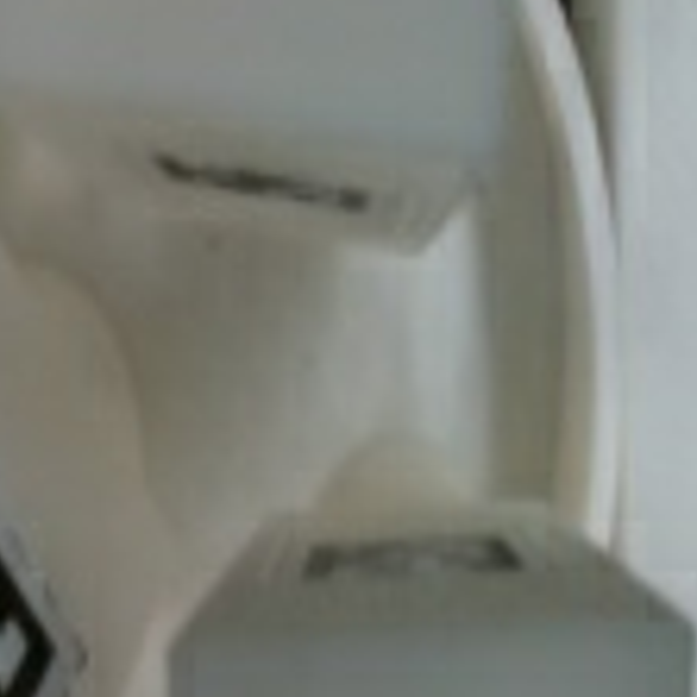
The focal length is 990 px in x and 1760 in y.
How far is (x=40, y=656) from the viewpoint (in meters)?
0.104

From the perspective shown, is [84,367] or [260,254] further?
[260,254]

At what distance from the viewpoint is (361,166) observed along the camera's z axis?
70mm

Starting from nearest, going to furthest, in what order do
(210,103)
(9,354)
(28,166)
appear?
(210,103) < (9,354) < (28,166)

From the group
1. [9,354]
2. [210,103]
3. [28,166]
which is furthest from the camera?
[28,166]

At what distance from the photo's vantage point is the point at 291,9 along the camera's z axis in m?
0.061

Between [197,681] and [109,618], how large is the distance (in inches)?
2.00

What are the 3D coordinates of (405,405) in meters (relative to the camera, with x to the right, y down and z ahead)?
(0.009, 0.005, 0.151)

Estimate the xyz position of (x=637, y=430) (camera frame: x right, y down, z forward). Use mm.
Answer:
(37, 6, 127)

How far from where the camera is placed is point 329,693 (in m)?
0.068

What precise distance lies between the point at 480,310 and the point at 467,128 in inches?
3.41

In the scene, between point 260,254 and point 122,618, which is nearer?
point 122,618

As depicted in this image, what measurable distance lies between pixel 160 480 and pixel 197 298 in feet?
0.057

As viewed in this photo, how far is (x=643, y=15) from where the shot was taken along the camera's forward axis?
0.392ft

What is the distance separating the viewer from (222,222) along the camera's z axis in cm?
14.5

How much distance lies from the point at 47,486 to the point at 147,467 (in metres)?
0.040

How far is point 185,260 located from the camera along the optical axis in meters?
0.148

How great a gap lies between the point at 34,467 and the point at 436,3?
0.220ft

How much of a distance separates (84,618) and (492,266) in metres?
0.066

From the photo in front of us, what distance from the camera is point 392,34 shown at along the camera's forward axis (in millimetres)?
61

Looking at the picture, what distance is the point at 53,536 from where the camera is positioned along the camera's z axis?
110 mm

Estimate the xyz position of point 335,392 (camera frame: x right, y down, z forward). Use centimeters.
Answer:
(-0.2, 0.4, 15.0)

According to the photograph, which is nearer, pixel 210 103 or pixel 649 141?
pixel 210 103
